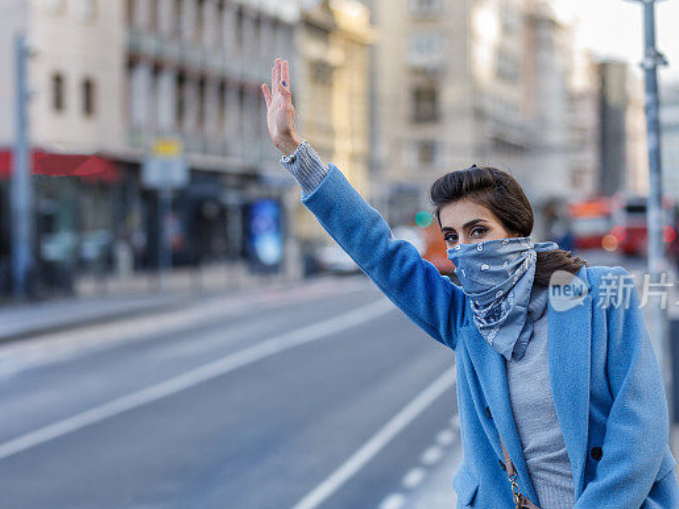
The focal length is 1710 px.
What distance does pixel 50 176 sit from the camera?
47.1 meters

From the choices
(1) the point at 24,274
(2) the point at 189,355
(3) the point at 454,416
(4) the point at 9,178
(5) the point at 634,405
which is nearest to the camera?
(5) the point at 634,405

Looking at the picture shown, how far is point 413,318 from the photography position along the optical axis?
3.66 metres

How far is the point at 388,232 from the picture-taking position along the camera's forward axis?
12.0 ft

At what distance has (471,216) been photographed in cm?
345

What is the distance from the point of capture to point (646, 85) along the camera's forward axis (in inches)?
272

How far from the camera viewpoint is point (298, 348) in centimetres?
2403

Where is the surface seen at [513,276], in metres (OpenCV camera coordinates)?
(0.34, 0.04, 3.37)

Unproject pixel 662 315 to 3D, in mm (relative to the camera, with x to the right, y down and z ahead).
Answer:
(1389, 264, 7362)

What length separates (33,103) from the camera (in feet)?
154

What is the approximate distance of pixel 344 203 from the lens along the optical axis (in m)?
3.64

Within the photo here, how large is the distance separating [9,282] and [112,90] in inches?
638

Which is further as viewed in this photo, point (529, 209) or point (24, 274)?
point (24, 274)

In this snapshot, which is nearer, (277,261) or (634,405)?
(634,405)

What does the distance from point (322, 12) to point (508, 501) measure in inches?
2927

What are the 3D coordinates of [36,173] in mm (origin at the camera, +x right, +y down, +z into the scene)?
(-8122, -2172, 45689)

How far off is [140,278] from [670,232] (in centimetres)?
1755

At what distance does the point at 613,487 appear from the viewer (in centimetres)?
325

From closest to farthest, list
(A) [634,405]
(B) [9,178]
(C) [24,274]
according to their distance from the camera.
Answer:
(A) [634,405] < (C) [24,274] < (B) [9,178]

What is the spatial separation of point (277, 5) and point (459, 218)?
66.9 meters

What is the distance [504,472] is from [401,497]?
7319 millimetres

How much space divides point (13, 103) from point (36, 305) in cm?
1206

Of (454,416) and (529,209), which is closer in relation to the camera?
(529,209)
